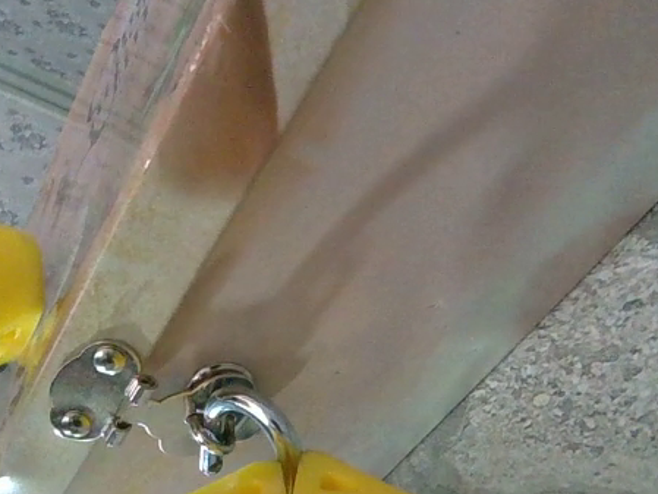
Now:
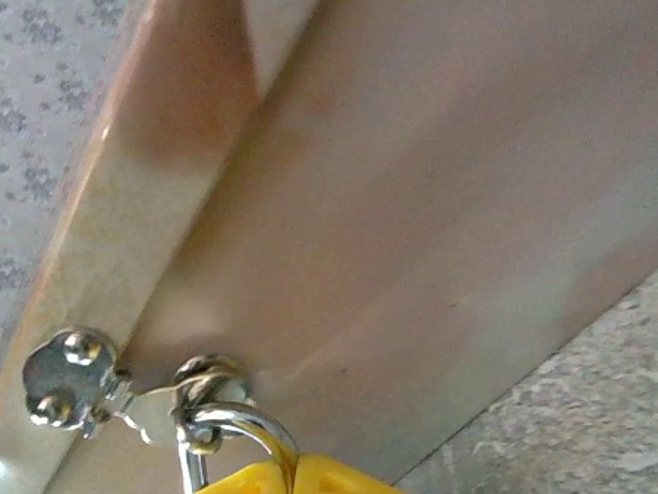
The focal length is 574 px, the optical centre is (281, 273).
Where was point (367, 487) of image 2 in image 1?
on the gripper
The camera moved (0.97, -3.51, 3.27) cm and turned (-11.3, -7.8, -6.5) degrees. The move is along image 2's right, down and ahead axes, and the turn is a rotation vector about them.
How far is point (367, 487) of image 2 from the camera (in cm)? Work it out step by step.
In image 1: it moves with the camera, so can't triangulate
Depth ≈ 7.9 cm
